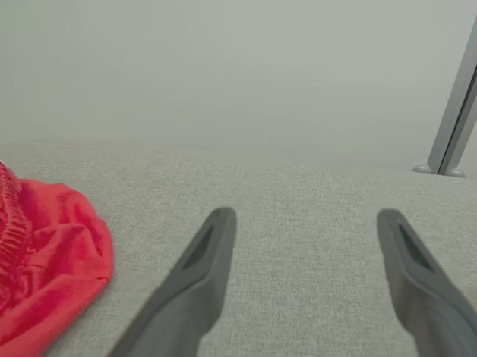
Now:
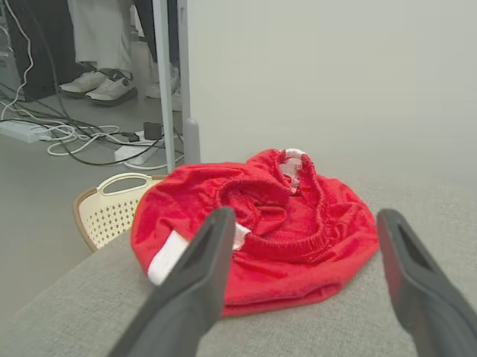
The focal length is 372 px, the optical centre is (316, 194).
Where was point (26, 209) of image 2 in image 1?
out of view
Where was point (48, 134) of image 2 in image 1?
out of view
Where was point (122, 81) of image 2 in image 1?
out of view
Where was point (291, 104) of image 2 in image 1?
[65, 73]
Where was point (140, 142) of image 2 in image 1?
out of view
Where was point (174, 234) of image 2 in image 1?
out of view
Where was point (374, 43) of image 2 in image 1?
out of view
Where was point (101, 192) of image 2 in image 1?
out of view
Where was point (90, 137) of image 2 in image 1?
out of view
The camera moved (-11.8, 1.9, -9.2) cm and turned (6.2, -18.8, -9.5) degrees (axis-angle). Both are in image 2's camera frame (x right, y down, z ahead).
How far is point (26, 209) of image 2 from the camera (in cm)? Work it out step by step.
Same point in image 1: out of view, so can't triangulate
Estimated depth ≈ 105.2 cm
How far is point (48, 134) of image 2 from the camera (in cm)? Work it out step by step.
Same point in image 1: out of view, so can't triangulate
Estimated depth ≈ 142.9 cm
